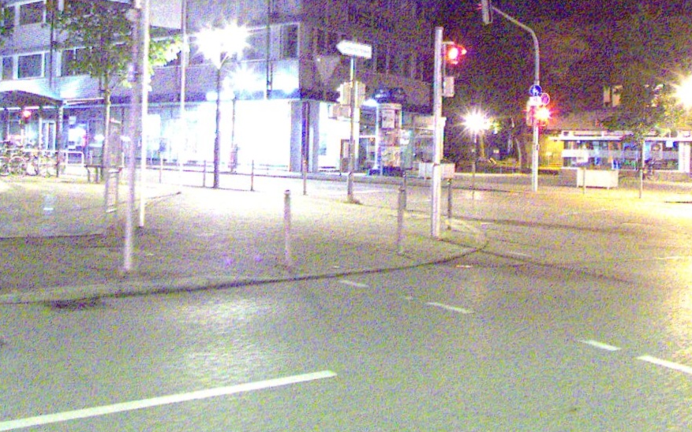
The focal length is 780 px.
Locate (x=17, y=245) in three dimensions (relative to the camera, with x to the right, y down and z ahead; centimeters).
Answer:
(-397, 37, 903)

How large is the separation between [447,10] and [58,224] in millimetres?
66370

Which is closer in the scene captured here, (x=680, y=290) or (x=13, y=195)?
(x=680, y=290)

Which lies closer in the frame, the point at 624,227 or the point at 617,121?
the point at 624,227

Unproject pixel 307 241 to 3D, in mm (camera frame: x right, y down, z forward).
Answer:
(-576, 343, 11186)

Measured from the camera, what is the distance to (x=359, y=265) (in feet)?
31.7

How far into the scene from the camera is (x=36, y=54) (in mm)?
53514

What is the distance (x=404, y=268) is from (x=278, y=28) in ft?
101

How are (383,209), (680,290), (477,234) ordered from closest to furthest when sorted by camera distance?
(680,290) → (477,234) → (383,209)

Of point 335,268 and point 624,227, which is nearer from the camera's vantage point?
point 335,268

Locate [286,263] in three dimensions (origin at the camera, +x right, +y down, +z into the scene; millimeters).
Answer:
(-727, 544, 9394)

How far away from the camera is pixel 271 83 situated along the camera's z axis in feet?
125

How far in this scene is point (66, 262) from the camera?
8201 mm

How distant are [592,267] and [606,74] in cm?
4256

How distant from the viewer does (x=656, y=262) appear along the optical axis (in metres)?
11.2

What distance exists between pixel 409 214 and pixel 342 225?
3145 mm

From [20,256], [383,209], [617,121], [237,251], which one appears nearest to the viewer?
[20,256]

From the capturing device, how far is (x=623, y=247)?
1270 centimetres

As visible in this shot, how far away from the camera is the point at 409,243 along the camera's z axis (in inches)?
464

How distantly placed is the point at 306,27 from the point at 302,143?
5667 millimetres

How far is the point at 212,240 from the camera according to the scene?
10751 millimetres

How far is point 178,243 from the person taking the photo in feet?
34.2

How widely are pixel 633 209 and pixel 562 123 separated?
38225 millimetres
